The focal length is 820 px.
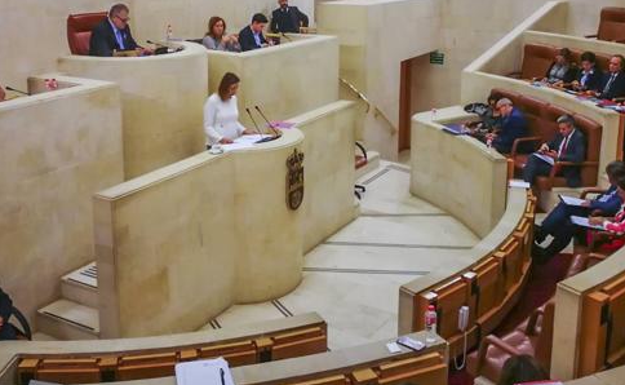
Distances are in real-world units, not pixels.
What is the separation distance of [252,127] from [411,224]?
2.16 metres

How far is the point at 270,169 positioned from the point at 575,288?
11.9ft

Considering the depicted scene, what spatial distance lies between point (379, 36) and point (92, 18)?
5427 mm

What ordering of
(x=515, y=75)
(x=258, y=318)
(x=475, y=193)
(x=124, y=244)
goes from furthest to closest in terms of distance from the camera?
(x=515, y=75) > (x=475, y=193) > (x=258, y=318) > (x=124, y=244)

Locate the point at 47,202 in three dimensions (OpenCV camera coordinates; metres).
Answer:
(-2.15, 0.08, 6.75)

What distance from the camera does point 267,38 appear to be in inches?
438

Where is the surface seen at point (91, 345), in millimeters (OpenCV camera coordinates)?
(-1192, 824, 4490)

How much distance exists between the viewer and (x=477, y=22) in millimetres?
14748

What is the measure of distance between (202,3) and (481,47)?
18.7ft

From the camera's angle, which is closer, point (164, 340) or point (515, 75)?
point (164, 340)

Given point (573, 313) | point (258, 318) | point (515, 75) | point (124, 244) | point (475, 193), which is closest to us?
point (573, 313)

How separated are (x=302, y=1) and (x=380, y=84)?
192 cm

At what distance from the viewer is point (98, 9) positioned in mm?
9898

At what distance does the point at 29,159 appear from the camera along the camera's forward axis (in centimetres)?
651

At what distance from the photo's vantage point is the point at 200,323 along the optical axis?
6991mm

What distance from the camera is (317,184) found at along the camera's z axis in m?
8.69

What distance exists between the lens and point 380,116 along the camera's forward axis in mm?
13560

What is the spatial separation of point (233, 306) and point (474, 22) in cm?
917

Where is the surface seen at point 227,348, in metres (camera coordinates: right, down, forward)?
(-0.44, 0.82, 4.35)

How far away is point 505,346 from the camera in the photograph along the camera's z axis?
4.40 metres

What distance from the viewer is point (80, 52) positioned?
8.50 m

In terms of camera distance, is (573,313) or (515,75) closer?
(573,313)
